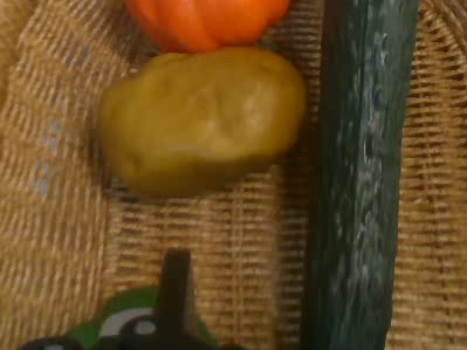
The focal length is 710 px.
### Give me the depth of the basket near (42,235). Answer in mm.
302 mm

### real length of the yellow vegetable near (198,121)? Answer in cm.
8.8 cm

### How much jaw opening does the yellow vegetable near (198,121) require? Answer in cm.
5.7 cm

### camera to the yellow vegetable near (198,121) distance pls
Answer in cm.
28.8 cm

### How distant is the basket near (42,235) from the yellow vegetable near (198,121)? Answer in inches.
3.3 in

